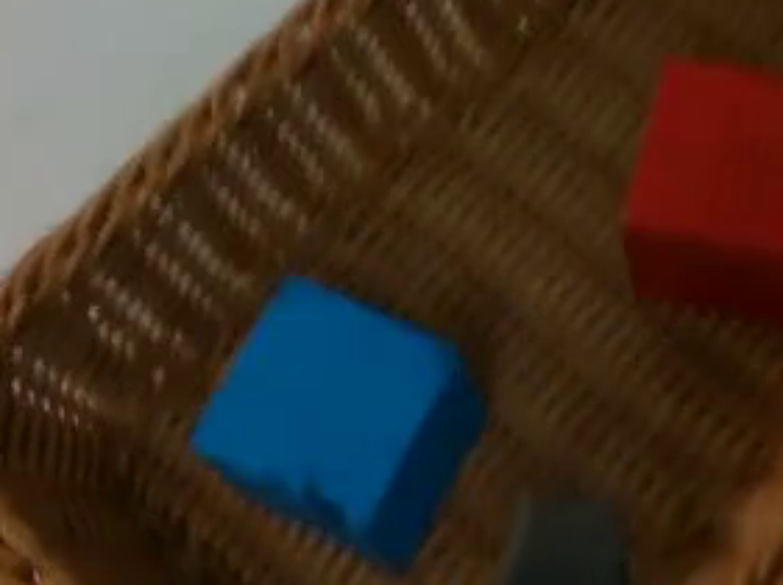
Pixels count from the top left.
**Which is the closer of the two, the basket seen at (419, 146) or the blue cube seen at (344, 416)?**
the blue cube

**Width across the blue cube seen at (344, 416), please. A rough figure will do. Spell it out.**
sixty-six millimetres

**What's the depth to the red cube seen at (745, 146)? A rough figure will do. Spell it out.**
four hundred fifteen millimetres

